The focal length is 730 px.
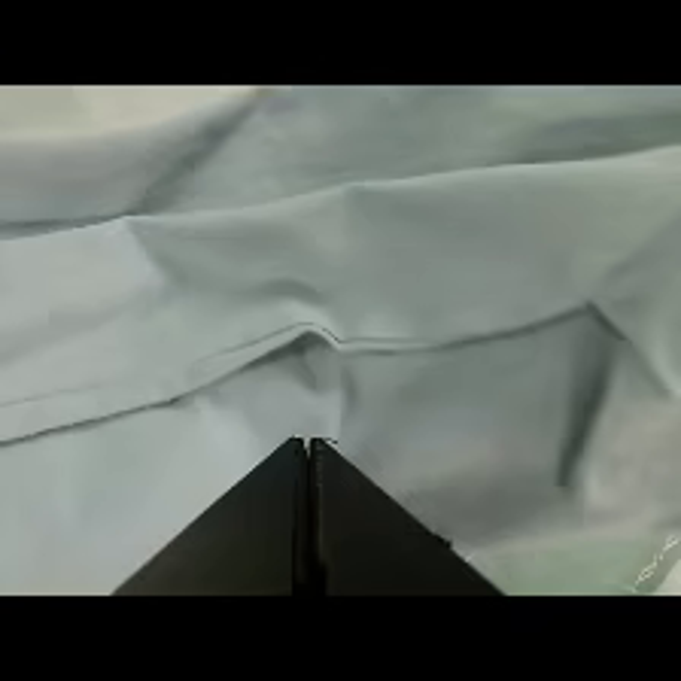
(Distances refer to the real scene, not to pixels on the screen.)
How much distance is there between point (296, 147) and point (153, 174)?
0.058 m

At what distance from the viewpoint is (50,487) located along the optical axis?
0.231 meters

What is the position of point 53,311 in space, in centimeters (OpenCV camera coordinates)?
(-8.3, -1.3, 22.8)

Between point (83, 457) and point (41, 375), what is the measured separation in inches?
1.19

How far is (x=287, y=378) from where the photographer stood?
0.277 m

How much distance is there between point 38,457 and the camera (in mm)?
228

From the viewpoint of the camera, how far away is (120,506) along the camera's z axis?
0.245 meters

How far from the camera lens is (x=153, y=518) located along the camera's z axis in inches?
9.91

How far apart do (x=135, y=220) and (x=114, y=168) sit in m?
0.018

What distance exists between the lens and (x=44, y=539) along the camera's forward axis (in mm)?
230

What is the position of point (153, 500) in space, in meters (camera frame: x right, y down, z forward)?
(-0.056, 0.051, 0.252)

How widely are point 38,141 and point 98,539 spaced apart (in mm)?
128

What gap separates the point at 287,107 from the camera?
272 mm

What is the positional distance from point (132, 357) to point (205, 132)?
82 millimetres

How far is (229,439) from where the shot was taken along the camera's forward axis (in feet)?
0.875

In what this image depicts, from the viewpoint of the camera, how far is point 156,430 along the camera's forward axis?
251 millimetres

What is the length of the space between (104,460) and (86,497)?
1.3 centimetres

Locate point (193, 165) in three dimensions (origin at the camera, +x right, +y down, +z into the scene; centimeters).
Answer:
(-4.3, -6.5, 25.3)
